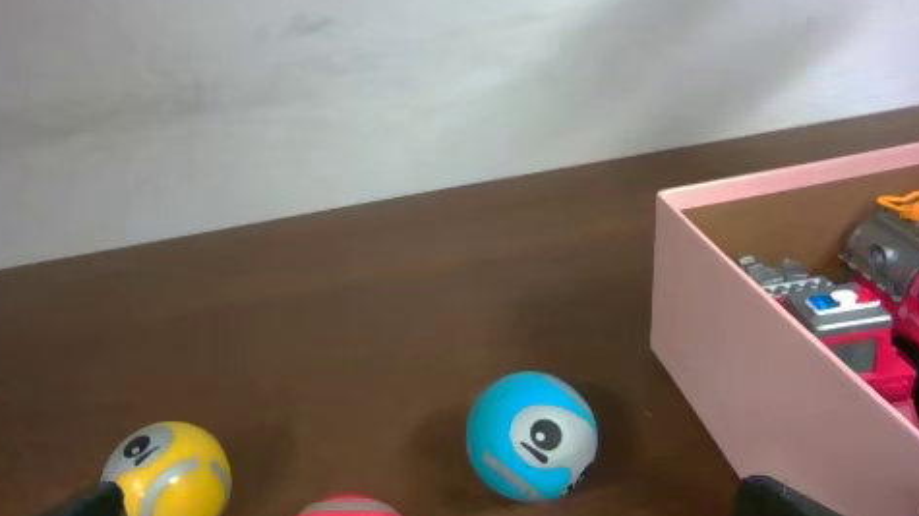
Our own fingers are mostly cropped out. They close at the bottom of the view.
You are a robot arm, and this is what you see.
Want to know: the box seen at (x=803, y=426) or the yellow ball seen at (x=167, y=466), nearer the gripper tips? Answer: the box
Is the blue ball seen at (x=533, y=433) less than 97 millimeters away from the gripper tips or not? Answer yes or no. Answer: no
